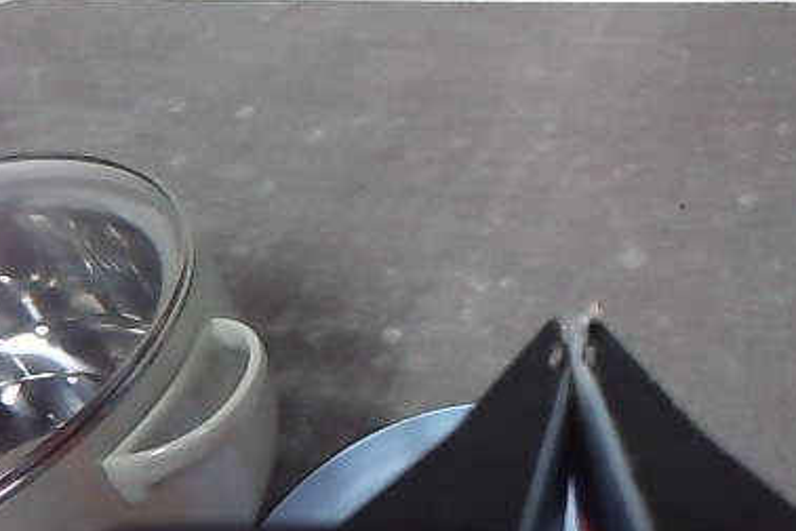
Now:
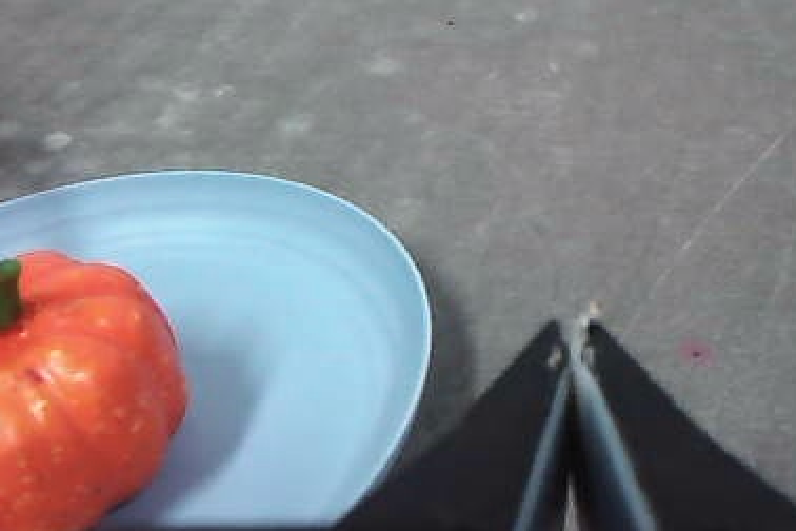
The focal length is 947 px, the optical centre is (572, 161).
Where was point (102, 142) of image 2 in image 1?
[425, 337]
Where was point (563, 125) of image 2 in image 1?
[791, 337]
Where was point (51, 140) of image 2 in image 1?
[386, 334]
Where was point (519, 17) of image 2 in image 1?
[742, 201]
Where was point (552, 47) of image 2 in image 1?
[775, 240]
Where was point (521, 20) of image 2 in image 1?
[744, 204]
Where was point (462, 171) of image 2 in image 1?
[710, 386]
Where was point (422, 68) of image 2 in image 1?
[665, 262]
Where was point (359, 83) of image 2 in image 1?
[614, 277]
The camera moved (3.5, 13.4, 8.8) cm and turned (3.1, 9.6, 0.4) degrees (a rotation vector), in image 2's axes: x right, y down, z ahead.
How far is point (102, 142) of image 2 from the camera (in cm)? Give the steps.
In image 1: (425, 337)
Lens distortion: small
Corrected for the turn = (425, 337) rotated by (-3.1, -9.6, -0.4) degrees = (255, 401)
Parallax in y = 401 - 142 = 259 px
Pixels from centre = 401 - 161 = 240 px
Depth = (focal length × move down - pixels from centre × move ahead) / parallax = (947 × 13.4 - 240 × 8.8) / 259 = (12689.8 - 2112) / 259 = 10577.8 / 259 = 40.8 cm
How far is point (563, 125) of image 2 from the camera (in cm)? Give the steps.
In image 1: (791, 337)
Lens distortion: small
Corrected for the turn = (791, 337) rotated by (-3.1, -9.6, -0.4) degrees = (631, 385)
Parallax in y = 385 - 125 = 260 px
Pixels from centre = 385 - 161 = 224 px
Depth = (focal length × move down - pixels from centre × move ahead) / parallax = (947 × 13.4 - 224 × 8.8) / 260 = (12689.8 - 1971.2) / 260 = 10718.6 / 260 = 41.2 cm
